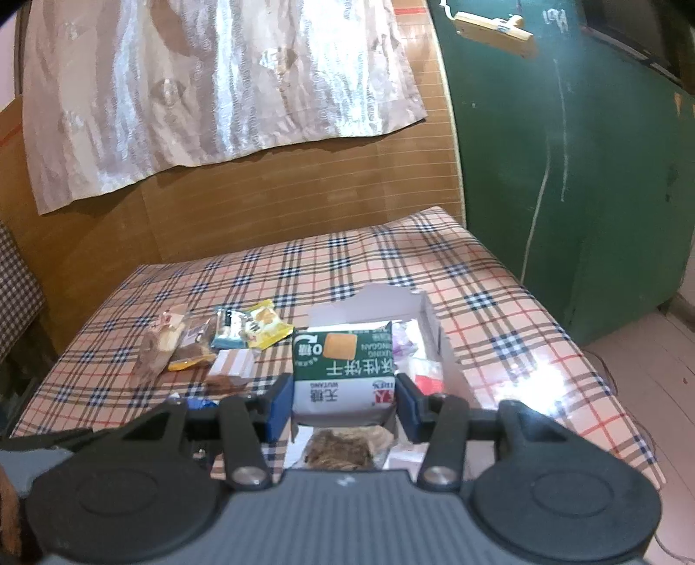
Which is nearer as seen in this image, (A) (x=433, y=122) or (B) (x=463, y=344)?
(B) (x=463, y=344)

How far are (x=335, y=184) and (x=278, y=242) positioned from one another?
8.64 inches

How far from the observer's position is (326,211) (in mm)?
856

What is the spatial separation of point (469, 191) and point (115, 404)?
0.933 m

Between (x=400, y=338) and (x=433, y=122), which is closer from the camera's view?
(x=400, y=338)

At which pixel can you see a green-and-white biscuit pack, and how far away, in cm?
[343, 370], 12.1 cm

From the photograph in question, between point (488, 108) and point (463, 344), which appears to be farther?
point (488, 108)

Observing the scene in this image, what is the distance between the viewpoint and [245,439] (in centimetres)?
6.9

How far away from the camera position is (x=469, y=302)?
40.4cm

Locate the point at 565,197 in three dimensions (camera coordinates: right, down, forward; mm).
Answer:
(408, -200, 473)

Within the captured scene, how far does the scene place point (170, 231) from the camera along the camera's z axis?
78.8cm

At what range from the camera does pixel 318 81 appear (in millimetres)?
677

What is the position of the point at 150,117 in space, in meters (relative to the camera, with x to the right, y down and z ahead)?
(-0.502, -0.488, 0.628)

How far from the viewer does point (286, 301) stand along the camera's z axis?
49.0 cm

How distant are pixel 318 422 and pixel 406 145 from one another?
855mm

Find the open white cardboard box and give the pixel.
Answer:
[430,322]

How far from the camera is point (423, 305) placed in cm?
39.7

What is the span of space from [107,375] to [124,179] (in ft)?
1.885

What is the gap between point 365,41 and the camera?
0.650 metres
